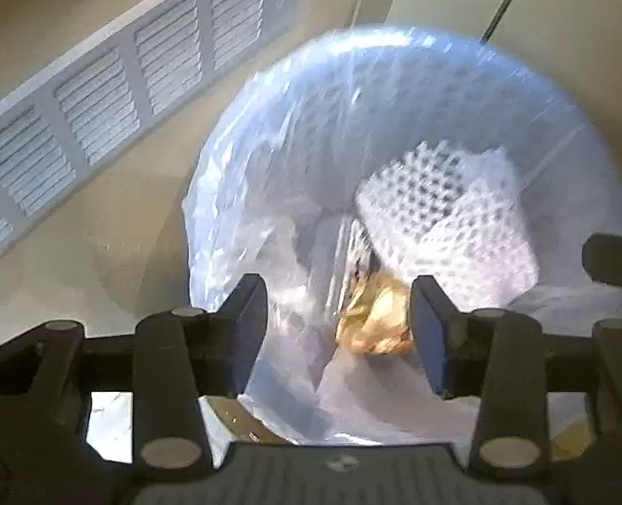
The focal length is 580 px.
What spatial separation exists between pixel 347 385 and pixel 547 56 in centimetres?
22.9

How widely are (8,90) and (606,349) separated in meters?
0.18

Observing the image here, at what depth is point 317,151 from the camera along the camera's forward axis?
1.160 feet

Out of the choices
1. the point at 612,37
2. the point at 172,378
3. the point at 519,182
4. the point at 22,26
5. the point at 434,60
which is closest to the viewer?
the point at 172,378

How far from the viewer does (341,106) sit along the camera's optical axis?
339 millimetres

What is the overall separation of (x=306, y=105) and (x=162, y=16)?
0.433ft

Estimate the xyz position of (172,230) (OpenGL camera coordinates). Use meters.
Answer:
(-0.089, 0.013, -0.365)

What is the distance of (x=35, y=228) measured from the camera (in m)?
0.24

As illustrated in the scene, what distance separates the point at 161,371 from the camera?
0.286 feet

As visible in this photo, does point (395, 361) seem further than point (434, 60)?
Yes

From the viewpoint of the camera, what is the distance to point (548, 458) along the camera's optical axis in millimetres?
63

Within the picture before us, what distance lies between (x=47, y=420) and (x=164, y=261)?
0.33 meters

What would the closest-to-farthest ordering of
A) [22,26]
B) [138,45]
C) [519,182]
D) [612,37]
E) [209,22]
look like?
1. [22,26]
2. [138,45]
3. [209,22]
4. [612,37]
5. [519,182]

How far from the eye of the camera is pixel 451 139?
0.37 metres

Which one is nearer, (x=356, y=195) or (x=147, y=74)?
(x=147, y=74)

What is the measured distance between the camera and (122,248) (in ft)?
1.08

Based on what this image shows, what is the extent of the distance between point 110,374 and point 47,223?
17.7 cm

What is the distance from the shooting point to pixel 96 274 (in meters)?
0.33

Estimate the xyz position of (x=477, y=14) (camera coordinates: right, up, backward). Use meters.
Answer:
(0.102, 0.143, -0.322)

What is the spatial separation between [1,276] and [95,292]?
9.8cm

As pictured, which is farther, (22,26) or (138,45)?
(138,45)

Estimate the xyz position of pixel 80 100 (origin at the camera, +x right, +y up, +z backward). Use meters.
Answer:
(-0.088, 0.054, -0.201)

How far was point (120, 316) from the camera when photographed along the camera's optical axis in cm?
40.7
